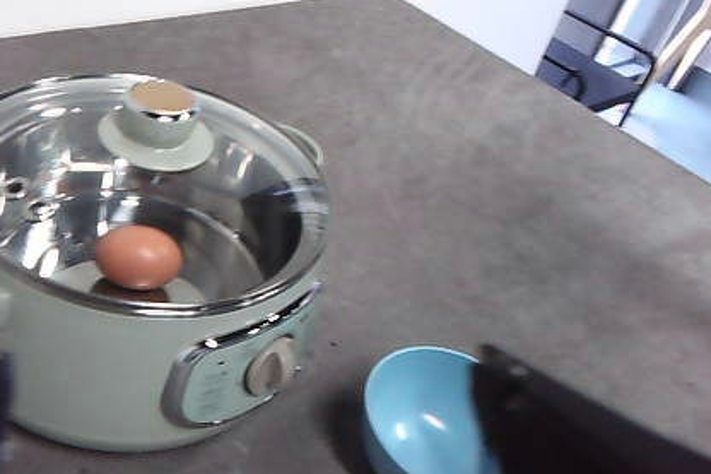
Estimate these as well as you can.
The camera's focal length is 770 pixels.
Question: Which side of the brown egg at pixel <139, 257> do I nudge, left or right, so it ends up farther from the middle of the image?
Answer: Right.

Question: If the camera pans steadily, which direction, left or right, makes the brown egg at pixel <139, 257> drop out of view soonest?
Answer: Right.

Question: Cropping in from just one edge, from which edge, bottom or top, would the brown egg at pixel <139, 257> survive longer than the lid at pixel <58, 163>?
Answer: Top.

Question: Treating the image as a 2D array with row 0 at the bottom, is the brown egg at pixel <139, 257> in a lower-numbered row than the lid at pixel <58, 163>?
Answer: Yes.

